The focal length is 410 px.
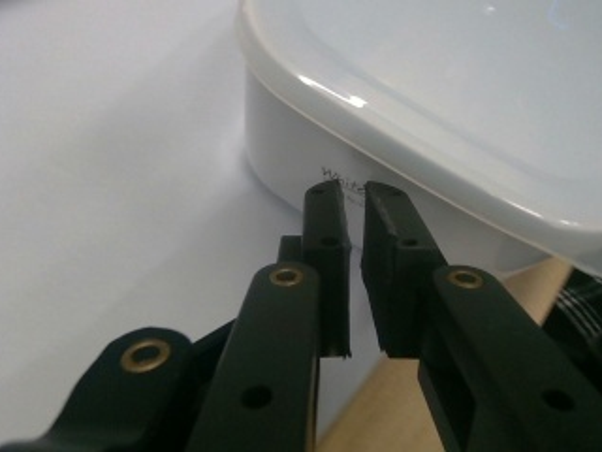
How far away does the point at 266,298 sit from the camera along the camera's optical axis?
69 millimetres

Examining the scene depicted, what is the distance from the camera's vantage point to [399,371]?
0.430 feet

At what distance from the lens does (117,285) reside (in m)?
0.13

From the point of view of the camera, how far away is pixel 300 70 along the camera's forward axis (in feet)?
0.30

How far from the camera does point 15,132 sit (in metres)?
0.14

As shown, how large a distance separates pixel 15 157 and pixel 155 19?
8.1cm

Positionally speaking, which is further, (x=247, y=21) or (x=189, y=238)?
(x=189, y=238)

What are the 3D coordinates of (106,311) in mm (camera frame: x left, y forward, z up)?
(58, 124, -25)

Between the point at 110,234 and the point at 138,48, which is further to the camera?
the point at 138,48

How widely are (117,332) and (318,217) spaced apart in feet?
0.24

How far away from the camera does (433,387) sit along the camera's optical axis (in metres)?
0.07

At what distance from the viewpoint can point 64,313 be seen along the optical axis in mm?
122

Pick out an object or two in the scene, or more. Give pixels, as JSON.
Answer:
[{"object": "container", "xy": [454, 113]}]

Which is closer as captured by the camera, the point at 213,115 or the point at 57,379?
the point at 57,379

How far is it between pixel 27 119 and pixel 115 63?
0.127ft

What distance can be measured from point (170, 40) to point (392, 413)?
0.17 metres

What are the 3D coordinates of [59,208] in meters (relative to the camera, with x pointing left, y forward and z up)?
(0.077, 0.136, 0.006)

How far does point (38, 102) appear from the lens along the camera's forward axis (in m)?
0.15
